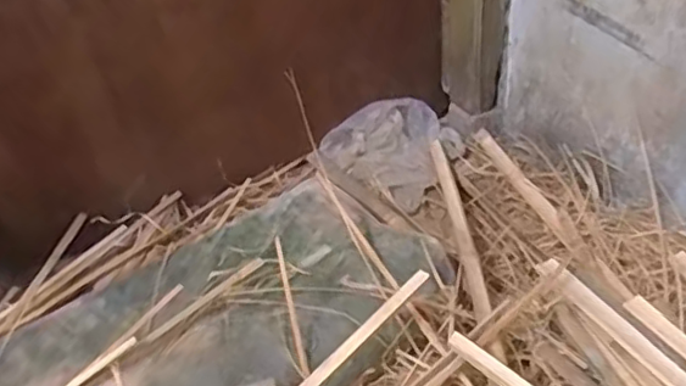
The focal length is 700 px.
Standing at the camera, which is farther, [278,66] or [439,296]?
[278,66]

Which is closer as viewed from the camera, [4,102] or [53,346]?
[53,346]

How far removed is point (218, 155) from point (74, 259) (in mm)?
265

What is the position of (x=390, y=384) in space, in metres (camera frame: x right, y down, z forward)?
(0.057, 0.229, 0.829)

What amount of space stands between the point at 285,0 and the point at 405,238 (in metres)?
0.39

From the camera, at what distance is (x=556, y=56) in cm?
105.4

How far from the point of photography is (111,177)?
3.523ft

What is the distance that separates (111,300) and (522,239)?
0.56 m

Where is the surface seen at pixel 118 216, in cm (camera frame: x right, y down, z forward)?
(-33.9, 3.6, 108.5)

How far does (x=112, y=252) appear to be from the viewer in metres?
1.05

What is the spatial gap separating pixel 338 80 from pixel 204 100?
0.22 m

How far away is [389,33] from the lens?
115.2 centimetres

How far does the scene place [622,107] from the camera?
3.147 ft

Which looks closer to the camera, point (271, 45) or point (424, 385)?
point (424, 385)

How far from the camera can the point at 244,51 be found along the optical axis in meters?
1.06

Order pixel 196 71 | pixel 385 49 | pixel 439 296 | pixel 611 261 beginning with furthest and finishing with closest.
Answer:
pixel 385 49, pixel 196 71, pixel 611 261, pixel 439 296

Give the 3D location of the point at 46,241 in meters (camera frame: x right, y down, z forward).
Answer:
(-0.444, 0.074, 1.082)

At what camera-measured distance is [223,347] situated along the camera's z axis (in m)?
0.83

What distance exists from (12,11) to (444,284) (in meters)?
0.64

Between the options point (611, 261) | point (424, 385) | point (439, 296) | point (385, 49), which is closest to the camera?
point (424, 385)

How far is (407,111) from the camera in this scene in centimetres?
122.2

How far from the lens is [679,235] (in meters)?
0.87

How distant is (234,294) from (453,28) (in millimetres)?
573
